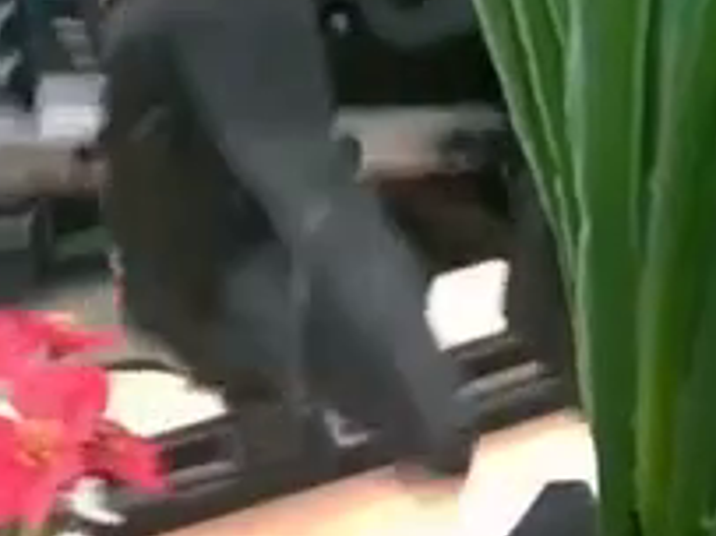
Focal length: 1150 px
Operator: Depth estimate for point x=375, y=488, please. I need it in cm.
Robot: Approximately 64.2cm.
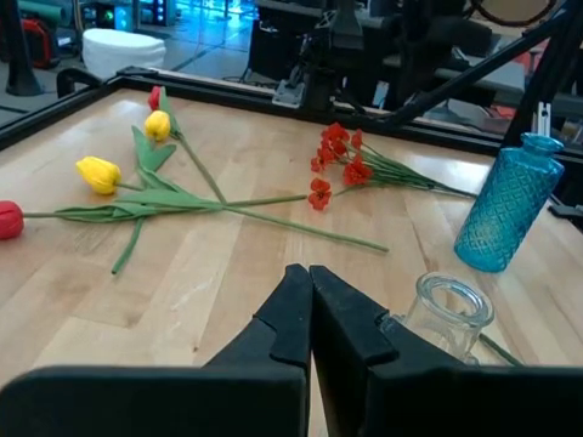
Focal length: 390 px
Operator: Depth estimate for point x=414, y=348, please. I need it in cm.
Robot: Approximately 6.4cm.
